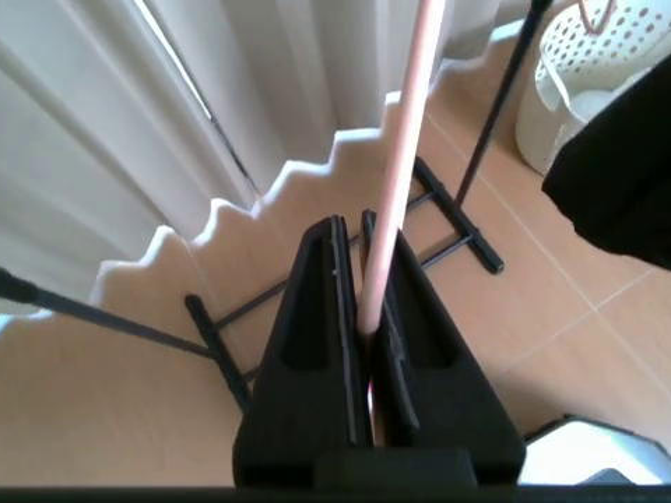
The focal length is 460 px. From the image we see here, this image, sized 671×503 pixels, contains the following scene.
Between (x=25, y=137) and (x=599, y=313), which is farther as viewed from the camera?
(x=599, y=313)

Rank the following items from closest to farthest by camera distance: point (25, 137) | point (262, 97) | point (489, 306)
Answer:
1. point (25, 137)
2. point (262, 97)
3. point (489, 306)

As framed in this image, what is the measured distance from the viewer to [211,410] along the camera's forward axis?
116.7cm

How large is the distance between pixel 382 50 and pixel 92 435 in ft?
4.039

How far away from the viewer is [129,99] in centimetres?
81.8

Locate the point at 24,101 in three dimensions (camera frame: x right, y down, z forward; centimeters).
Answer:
(-49.2, -23.8, 69.4)

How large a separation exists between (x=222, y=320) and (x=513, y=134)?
98.1 cm

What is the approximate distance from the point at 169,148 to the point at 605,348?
114.0 centimetres

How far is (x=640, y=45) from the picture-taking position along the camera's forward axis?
1.164m

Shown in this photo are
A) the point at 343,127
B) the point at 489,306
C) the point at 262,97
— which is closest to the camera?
the point at 262,97

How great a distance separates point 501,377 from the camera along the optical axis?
1.134 meters

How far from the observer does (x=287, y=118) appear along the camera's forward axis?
1132 millimetres

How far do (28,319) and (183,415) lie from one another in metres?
0.565

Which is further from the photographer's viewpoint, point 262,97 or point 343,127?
point 343,127

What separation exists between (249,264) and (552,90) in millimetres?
873

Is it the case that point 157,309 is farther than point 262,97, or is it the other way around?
point 157,309

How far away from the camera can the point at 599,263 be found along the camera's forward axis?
120.6 centimetres

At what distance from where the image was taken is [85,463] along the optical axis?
114.6cm

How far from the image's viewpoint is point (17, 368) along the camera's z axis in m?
1.245

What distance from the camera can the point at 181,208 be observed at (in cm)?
113.5

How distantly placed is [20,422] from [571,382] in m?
1.438

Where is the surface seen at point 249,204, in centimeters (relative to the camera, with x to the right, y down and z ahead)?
(-24.6, -13.4, 128.9)

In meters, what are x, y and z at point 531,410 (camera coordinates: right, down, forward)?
(0.470, 0.381, 1.108)
